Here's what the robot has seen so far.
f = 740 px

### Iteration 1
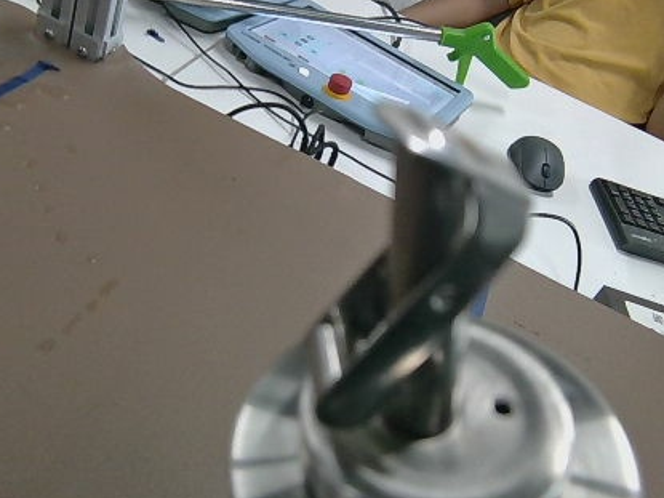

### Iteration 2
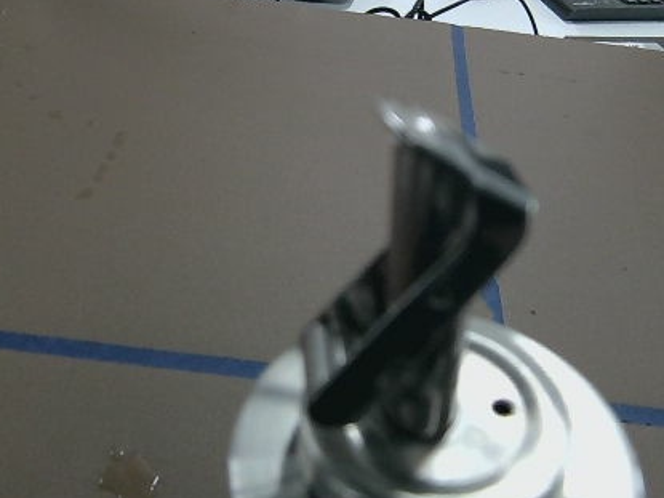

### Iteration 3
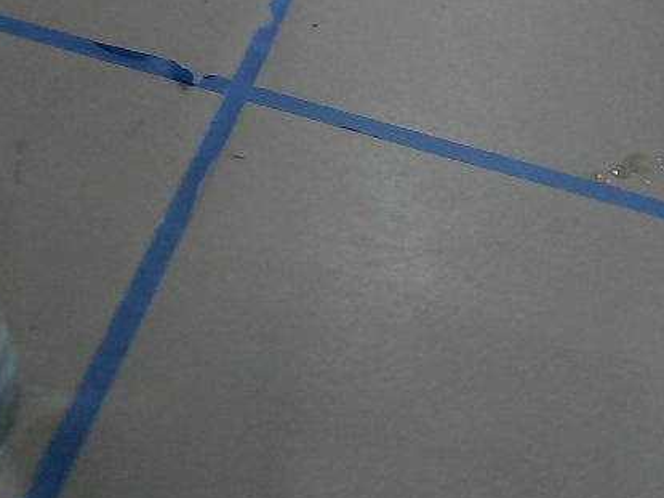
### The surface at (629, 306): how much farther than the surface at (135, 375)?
4.9 cm

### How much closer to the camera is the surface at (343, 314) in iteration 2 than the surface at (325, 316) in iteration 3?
9.8 cm

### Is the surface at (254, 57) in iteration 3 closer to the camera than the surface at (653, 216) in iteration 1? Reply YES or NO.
YES

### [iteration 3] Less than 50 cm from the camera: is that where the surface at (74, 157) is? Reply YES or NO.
YES

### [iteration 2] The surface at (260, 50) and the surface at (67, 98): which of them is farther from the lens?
the surface at (260, 50)

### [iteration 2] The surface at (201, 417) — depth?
31.8 cm

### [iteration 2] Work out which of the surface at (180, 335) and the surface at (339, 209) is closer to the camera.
the surface at (180, 335)

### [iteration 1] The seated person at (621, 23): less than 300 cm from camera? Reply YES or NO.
YES

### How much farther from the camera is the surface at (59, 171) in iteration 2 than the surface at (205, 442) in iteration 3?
19.1 cm

